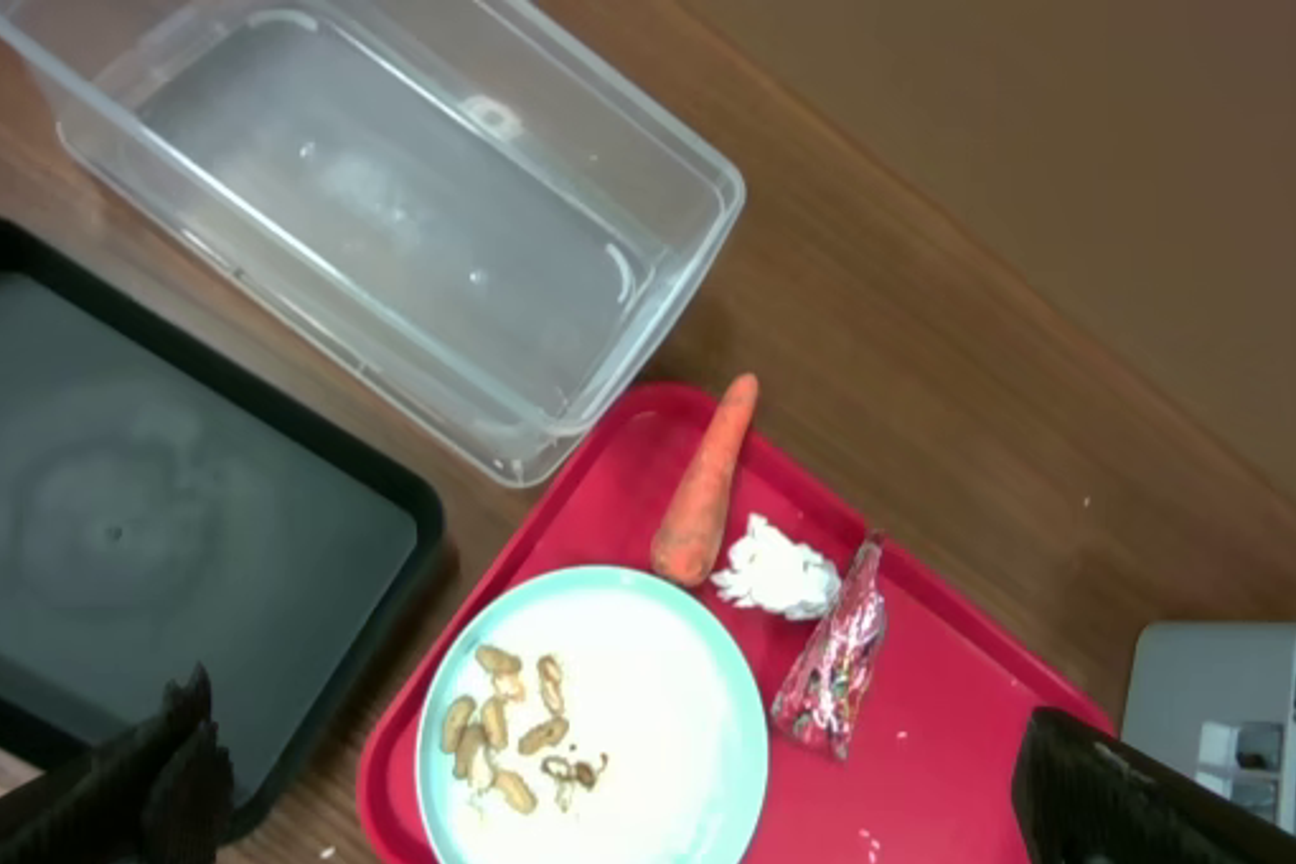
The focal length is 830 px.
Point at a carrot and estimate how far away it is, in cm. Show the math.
Location: (684, 550)
Endpoints: (671, 581), (756, 382)
Size in the image = sqrt((756 - 671)^2 + (581 - 382)^2) = 216 px
Actual size: about 12.8 cm
Depth = focal length * actual size / size in the image = 830 * 12.8 / 216 = 49.2 cm
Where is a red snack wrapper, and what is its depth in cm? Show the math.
Location: (827, 684)
Endpoints: (804, 744), (873, 531)
Size in the image = sqrt((873 - 804)^2 + (744 - 531)^2) = 224 px
Actual size: about 13.1 cm
Depth = focal length * actual size / size in the image = 830 * 13.1 / 224 = 48.5 cm
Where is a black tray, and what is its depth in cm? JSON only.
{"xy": [97, 522], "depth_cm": 39.0}
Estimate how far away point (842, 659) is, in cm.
48.5
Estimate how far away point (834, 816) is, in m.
0.467
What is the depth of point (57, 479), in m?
0.389
